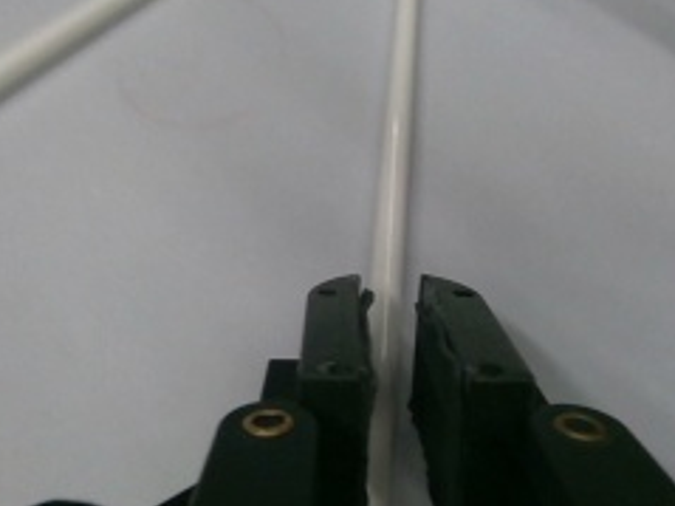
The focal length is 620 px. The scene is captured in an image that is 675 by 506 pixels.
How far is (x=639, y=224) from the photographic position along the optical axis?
12.4 cm

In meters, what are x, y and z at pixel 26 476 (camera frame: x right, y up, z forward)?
(-0.055, -0.040, 0.106)

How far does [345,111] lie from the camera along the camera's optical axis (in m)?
0.136

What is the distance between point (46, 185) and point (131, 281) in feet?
0.101

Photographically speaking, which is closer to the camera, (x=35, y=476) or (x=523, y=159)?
(x=35, y=476)

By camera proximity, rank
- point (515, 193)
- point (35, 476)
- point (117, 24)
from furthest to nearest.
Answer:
point (117, 24), point (515, 193), point (35, 476)

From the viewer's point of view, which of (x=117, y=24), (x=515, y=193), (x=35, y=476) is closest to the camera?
(x=35, y=476)

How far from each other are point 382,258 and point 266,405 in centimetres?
5.7

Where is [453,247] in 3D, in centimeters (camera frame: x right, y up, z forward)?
(2.3, 0.1, 12.3)

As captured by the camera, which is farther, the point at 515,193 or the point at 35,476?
the point at 515,193

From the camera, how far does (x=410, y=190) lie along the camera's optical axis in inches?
5.04

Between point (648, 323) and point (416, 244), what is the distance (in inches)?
1.80

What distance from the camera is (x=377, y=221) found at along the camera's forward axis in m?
0.125

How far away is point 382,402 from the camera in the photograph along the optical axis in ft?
0.301

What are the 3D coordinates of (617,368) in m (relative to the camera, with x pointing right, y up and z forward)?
(0.051, -0.021, 0.112)

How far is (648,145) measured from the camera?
0.131 metres

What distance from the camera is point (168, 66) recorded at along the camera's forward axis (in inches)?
5.60

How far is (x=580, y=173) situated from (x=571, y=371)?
0.042m

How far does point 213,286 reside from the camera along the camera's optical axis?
0.120 metres

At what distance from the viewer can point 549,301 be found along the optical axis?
0.118 metres

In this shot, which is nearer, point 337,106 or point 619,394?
point 619,394

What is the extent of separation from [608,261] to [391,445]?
57mm

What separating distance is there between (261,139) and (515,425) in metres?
0.086
